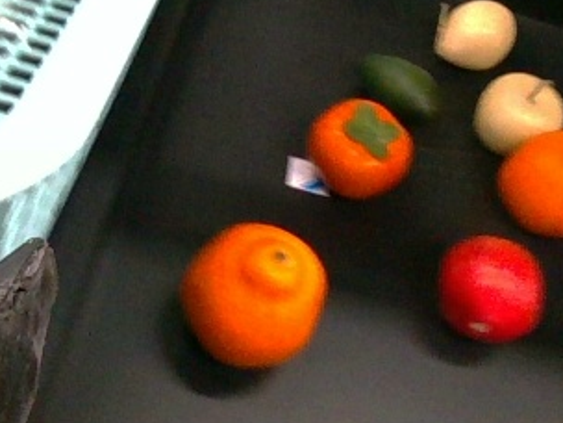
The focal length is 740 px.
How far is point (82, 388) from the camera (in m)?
0.460
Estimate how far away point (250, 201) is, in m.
0.607
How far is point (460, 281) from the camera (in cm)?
55.0
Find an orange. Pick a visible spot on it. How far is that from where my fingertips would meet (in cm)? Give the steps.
Where the fingertips would meet: pixel (345, 269), depth ≈ 10.2 cm
Orange: pixel (554, 180), depth ≈ 63.6 cm
Ahead = object depth - fingertip depth = 63.6 - 10.2 = 53.4 cm
Right of the fingertips ≈ 22.8 cm
Down from the fingertips ≈ 3.7 cm
Straight-line distance = sqrt(ahead^2 + right^2 + down^2) = sqrt(53.4^2 + 22.8^2 + 3.7^2) = 58.2 cm
